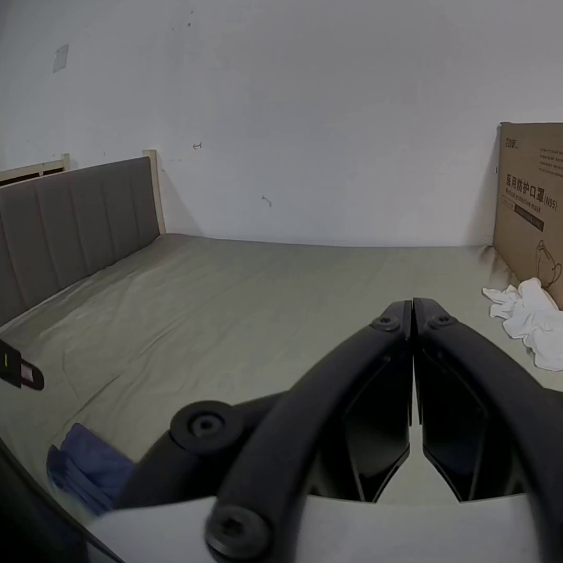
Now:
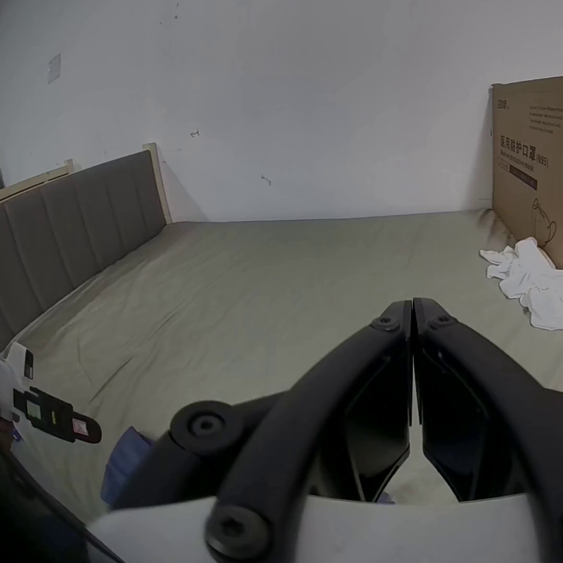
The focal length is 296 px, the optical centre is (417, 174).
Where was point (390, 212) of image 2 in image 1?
[390, 244]
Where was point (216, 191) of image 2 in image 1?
[214, 206]
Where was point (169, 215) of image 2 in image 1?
[163, 225]
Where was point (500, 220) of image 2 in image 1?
[501, 258]
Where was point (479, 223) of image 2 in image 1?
[480, 260]
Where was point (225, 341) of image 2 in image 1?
[221, 367]
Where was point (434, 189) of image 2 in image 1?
[436, 223]
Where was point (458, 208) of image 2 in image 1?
[460, 244]
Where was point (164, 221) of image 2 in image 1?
[158, 231]
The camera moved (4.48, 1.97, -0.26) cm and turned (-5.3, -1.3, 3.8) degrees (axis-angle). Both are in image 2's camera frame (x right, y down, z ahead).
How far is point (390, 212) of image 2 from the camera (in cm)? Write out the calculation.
Same point in image 1: (390, 244)
Lens distortion: small
Without the rotation = (390, 244) rotated by (5.3, 1.3, -3.8) degrees = (401, 217)
Shift in x = 401 - 390 = 11 px
Pixels from centre = 401 - 417 = -16 px
Depth = (focal length * move right - pixels from centre * move ahead) / shift = (296 * 4.48 - (-16) * (-0.26)) / 11 = (1326.08 - 4.16) / 11 = 1321.92 / 11 = 120.2 cm
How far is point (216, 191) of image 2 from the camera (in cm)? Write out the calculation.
Same point in image 1: (214, 206)
Lens distortion: too large to triangulate
Depth ≈ 110.8 cm
